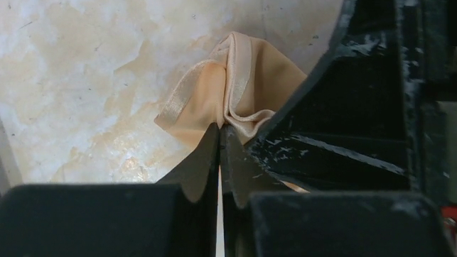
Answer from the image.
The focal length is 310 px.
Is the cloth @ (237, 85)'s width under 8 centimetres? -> Yes
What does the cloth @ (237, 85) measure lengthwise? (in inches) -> About 2.7 inches
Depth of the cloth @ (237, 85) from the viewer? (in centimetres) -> About 14.4 centimetres
